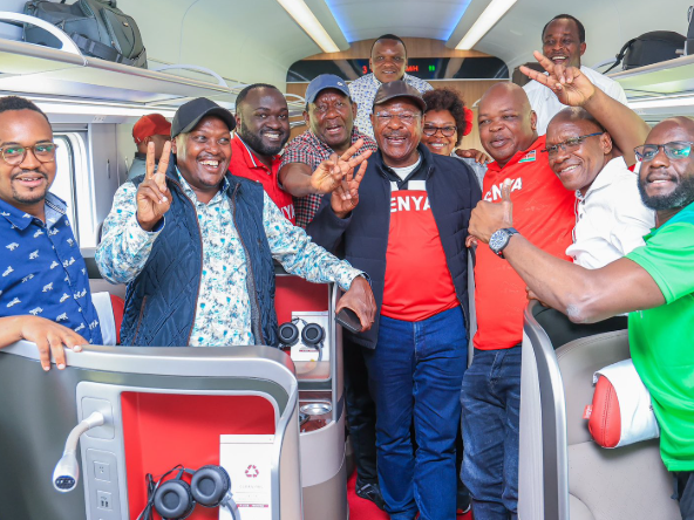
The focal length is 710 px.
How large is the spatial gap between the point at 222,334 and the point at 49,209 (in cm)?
74

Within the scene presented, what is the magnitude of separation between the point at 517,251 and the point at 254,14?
6747 mm

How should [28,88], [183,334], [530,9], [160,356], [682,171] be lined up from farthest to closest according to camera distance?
[530,9], [28,88], [183,334], [682,171], [160,356]

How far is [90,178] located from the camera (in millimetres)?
6044

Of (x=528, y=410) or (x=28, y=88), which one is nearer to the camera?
(x=528, y=410)

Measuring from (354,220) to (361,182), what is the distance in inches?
8.0

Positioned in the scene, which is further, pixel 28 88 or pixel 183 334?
pixel 28 88

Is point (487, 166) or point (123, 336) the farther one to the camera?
point (487, 166)

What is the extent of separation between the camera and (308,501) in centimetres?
282

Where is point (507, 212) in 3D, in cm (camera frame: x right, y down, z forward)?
(56, -17, 251)

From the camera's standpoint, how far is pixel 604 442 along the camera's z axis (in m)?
2.00

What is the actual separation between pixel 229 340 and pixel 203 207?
0.53 metres

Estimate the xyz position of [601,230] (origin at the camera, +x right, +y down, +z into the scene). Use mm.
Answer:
(873, -102, 2444)

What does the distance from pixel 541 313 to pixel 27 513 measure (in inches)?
64.7

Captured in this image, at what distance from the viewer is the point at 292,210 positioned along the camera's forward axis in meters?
3.84

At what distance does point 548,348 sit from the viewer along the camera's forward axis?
6.47 feet

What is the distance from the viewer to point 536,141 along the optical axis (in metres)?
3.38

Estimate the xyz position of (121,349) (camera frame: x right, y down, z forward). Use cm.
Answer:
(-54, 21, 170)

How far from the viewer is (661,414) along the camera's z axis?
2.05 meters

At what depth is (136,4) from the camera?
553 cm

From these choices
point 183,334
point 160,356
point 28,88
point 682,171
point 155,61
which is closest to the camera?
point 160,356

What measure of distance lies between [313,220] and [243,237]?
0.78 meters

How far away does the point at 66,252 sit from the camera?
7.96 ft
